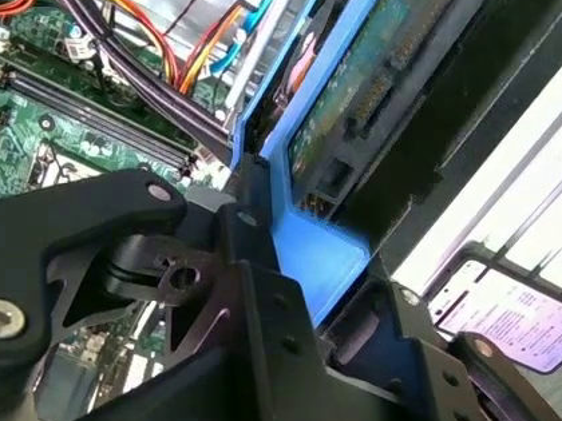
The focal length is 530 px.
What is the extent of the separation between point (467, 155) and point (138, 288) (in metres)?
0.163

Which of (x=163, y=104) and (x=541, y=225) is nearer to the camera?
(x=163, y=104)

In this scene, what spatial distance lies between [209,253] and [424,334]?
1.96 inches

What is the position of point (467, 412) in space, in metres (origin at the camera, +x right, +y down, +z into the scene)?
(0.031, 0.034, 0.087)

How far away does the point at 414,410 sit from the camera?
88 millimetres

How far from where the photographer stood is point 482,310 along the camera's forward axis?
0.470 meters

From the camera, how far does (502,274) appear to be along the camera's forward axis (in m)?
0.452

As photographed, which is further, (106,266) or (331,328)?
(331,328)

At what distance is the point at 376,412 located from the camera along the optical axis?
0.286ft

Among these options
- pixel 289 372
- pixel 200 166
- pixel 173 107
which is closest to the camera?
pixel 289 372

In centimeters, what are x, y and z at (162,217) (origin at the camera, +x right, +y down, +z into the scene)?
(-2.3, 0.1, 10.2)

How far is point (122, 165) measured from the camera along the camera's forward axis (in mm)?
394

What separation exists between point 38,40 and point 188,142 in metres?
0.120

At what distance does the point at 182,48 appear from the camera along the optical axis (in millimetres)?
367

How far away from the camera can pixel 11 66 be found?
1.093 ft

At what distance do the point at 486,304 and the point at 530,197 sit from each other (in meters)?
0.101

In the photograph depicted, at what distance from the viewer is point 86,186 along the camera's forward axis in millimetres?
99

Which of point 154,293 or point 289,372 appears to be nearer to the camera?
point 289,372

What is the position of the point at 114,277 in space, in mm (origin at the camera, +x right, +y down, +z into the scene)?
(-32, 13, 100)

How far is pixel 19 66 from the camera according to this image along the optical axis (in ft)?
1.063

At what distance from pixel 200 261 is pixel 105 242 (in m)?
0.021

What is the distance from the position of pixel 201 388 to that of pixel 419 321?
0.061m

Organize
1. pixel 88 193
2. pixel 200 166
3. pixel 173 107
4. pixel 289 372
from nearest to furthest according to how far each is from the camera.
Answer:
1. pixel 289 372
2. pixel 88 193
3. pixel 173 107
4. pixel 200 166
